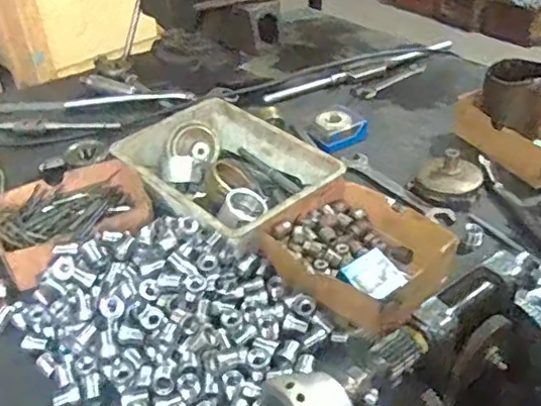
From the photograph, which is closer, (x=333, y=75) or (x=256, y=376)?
(x=256, y=376)

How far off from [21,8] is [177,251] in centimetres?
179.3

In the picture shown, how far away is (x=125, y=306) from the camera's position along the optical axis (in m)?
0.549

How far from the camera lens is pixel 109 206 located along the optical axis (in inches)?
27.52

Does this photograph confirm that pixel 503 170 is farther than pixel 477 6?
No

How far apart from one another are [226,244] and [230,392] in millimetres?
170

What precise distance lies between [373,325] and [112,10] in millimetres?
1990

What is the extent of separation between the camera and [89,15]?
2.180 m

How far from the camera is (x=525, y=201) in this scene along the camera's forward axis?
0.709m

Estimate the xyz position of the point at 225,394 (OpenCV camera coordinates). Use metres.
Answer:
(-0.038, 0.162, 0.496)

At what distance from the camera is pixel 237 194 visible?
65.5 cm

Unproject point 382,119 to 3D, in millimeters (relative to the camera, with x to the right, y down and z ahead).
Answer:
(166, -124, 884)

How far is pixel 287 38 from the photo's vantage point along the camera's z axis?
1.164m

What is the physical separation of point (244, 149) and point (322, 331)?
1.035 feet

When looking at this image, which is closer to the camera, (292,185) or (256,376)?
(256,376)

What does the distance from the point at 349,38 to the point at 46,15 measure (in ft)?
4.546

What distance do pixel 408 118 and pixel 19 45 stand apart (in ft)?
5.727

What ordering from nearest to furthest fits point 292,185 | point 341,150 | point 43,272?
point 43,272 → point 292,185 → point 341,150

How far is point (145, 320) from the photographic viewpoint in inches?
21.33

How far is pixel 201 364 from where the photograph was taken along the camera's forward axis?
0.517 metres

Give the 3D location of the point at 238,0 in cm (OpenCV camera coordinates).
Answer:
(-5.2, -33.1, 96.1)

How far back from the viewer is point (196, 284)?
0.575m

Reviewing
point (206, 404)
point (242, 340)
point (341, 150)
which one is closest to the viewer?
point (206, 404)
